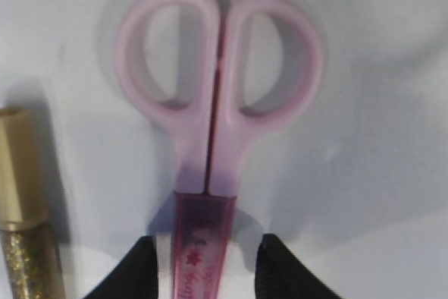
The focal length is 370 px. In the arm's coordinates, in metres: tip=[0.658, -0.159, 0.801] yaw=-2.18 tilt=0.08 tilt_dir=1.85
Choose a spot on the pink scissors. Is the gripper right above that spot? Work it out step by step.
Pink scissors: pixel (210, 152)
Going straight down, the gripper lands at: (204, 246)
Gap right in the image ≈ 0.001 m
Gap up in the image ≈ 0.032 m
Image right, in the arm's axes = (cos(yaw), sin(yaw)) = (cos(-2.18), sin(-2.18)) = (-0.572, -0.820)
Image up, in the arm's axes = (-sin(yaw), cos(yaw)) = (0.820, -0.572)
Move = gap right × image right + gap up × image up = 0.001 × (-0.572, -0.820) + 0.032 × (0.820, -0.572) = (0.026, -0.019) m
Goal = tip + move = (0.658, -0.159) + (0.026, -0.019) = (0.684, -0.178) m
Distance to move = √(0.026² + (-0.019)²) = 0.032 m
Lined up (within 0.02 m)? 0.032 ≥ 0.02, so no
